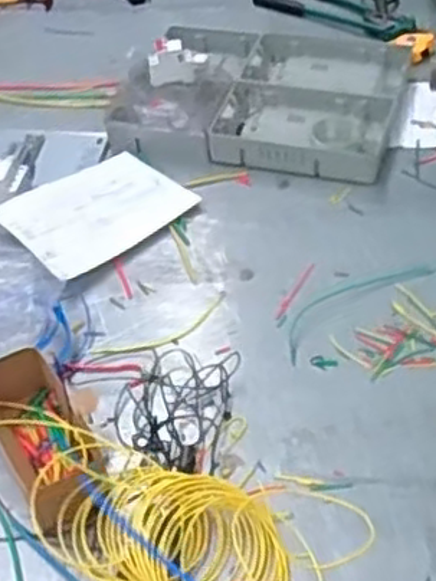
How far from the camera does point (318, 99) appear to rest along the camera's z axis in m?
1.59

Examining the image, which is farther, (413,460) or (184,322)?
(184,322)

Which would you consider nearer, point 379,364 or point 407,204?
point 379,364

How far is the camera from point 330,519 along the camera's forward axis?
1.05 metres

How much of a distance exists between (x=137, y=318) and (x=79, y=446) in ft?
0.83

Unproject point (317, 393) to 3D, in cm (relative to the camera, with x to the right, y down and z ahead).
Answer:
(13.6, 14.2, 119.1)

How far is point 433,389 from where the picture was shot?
1171mm

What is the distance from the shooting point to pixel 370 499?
107.1 cm

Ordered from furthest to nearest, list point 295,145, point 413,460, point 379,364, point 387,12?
point 387,12
point 295,145
point 379,364
point 413,460

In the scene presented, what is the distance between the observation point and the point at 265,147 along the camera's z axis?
4.917 feet

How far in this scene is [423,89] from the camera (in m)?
1.63

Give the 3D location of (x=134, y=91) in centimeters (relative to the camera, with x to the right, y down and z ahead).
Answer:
(-14.8, -35.1, 158.1)

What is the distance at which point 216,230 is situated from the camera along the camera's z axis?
4.685ft

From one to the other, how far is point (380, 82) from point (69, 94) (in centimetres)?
60.2

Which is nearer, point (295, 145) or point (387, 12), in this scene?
point (295, 145)

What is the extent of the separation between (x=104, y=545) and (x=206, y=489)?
0.14m

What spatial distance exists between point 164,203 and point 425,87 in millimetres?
553

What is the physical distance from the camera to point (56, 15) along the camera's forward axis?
6.350ft

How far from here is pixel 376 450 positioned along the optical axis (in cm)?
111.7

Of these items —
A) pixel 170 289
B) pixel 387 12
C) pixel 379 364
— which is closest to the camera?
pixel 379 364

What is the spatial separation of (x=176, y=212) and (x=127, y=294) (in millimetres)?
185

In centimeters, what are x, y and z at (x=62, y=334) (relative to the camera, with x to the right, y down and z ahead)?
(-22.3, 6.4, 125.7)

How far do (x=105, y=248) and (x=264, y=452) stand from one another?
442mm
